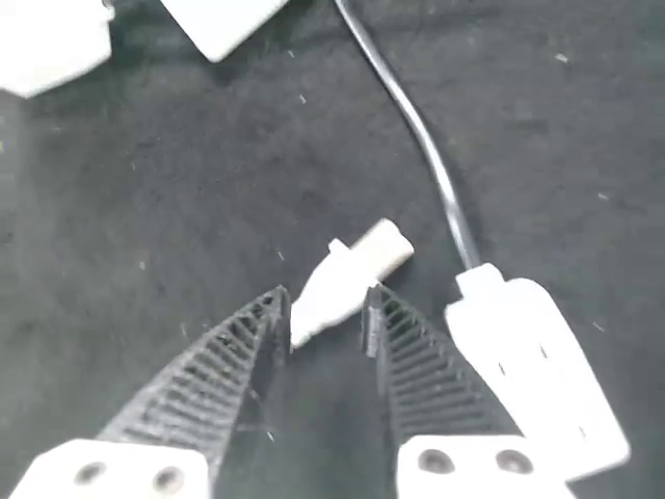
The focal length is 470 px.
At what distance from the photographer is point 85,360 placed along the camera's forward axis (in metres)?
0.178

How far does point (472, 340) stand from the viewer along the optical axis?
0.138 metres

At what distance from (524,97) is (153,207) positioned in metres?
0.137

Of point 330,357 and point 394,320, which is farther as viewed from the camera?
point 330,357

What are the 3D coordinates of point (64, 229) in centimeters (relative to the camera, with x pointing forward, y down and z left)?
(18.5, -0.5, 10.2)

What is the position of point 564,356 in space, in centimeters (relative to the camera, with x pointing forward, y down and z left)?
(13.3, 3.2, -6.7)

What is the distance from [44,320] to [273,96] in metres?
0.123

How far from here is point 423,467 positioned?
0.076 metres

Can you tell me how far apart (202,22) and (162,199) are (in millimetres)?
64

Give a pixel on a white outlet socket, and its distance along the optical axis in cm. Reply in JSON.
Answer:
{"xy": [530, 359], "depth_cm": 13.4}

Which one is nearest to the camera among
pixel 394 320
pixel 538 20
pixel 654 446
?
pixel 394 320

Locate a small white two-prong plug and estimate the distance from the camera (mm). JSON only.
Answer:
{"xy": [347, 276], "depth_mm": 153}

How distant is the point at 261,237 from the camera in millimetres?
169

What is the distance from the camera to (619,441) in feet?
0.416

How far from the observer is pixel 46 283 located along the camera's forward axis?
185 mm

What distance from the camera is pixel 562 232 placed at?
0.149 metres

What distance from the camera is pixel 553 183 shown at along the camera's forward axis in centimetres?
15.1

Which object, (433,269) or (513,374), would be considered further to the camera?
(433,269)

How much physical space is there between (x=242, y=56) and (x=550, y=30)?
10.7 centimetres
